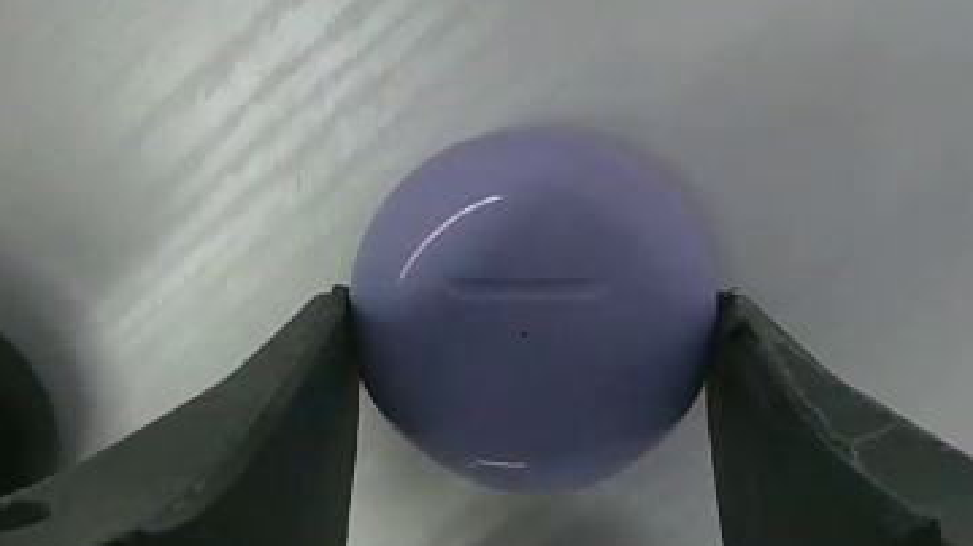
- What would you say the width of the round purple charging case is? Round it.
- About 0.05 meters
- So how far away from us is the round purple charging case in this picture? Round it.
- About 0.13 meters
